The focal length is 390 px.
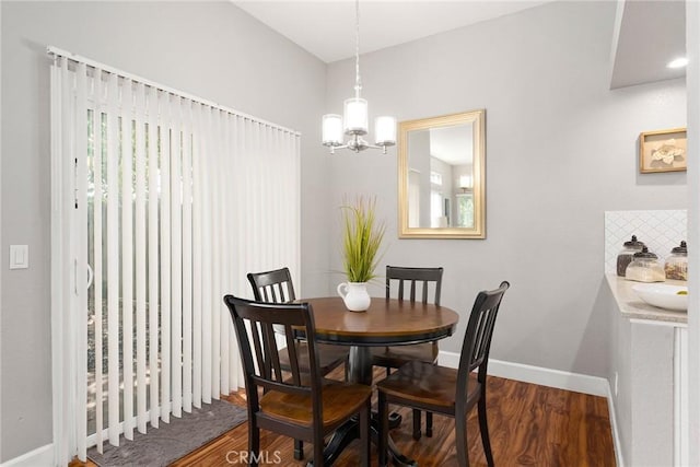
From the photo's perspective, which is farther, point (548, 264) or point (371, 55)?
point (371, 55)

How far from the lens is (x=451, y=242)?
3514 mm

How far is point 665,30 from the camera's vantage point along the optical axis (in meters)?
2.05

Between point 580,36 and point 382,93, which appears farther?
point 382,93

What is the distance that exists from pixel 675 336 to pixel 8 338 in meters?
2.89

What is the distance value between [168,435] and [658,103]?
3.86m

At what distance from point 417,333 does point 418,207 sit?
6.62 ft

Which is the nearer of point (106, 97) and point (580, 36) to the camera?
point (106, 97)

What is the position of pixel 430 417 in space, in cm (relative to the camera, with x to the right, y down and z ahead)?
(49, 112, 238)

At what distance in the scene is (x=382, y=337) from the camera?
1785mm

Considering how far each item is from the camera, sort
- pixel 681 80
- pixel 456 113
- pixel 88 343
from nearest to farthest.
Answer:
1. pixel 88 343
2. pixel 681 80
3. pixel 456 113

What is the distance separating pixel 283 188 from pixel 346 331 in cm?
204

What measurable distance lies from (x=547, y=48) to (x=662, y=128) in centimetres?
102

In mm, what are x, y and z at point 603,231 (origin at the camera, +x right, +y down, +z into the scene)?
(1860, -16, 2875)

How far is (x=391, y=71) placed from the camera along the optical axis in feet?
12.5

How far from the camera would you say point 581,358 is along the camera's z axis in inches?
117

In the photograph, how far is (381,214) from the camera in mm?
3879

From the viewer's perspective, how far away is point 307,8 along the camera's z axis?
3186mm

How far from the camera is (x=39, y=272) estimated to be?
200 centimetres

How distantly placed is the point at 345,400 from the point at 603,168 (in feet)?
8.21

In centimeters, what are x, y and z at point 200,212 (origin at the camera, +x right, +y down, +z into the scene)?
(-106, -15, 277)

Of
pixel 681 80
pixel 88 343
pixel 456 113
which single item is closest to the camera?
pixel 88 343

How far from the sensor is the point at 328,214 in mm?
4227
